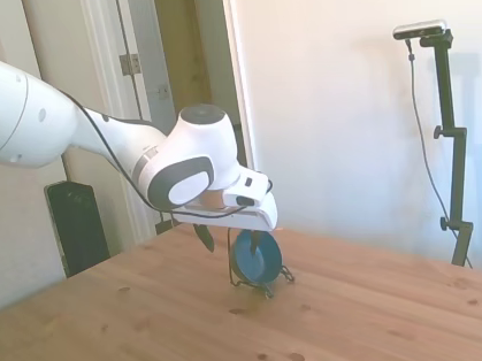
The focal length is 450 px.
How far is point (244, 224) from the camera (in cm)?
83.7
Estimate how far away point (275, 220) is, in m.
0.83
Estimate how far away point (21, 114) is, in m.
0.48
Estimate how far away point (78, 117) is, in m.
0.64
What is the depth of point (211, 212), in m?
0.83
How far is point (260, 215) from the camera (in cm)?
81.2
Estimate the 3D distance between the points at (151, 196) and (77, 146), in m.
0.13
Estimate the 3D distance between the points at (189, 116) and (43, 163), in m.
0.23
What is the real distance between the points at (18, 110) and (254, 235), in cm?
49.1
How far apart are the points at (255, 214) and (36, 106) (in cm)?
42.5
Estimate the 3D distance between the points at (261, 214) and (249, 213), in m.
0.03
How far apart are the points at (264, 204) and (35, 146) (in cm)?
39.2
